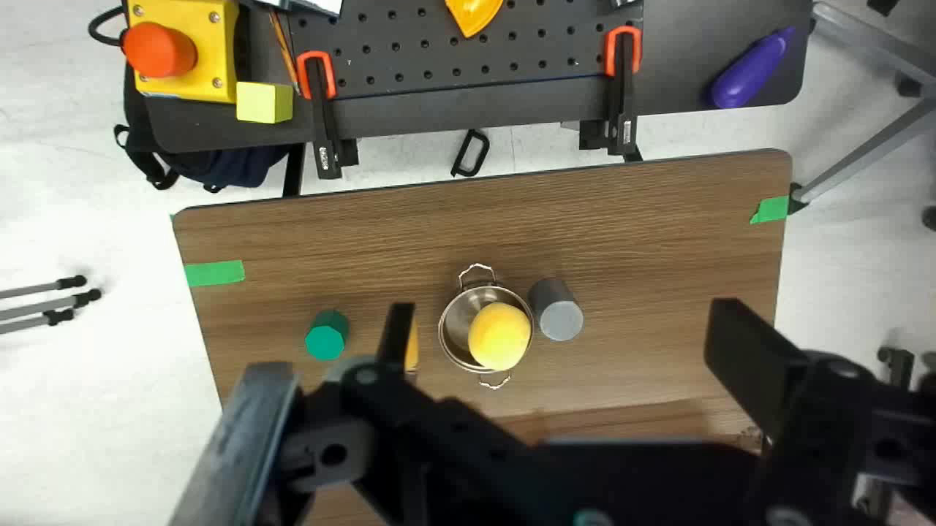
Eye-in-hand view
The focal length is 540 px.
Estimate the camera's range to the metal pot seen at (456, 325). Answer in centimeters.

59.3 centimeters.

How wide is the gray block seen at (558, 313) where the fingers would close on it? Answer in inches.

1.8 inches.

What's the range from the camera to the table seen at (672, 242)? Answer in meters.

0.584 meters.

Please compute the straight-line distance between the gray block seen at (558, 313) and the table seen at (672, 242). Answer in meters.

0.157 meters.

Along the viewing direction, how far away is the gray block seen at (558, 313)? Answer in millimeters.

539 millimeters.

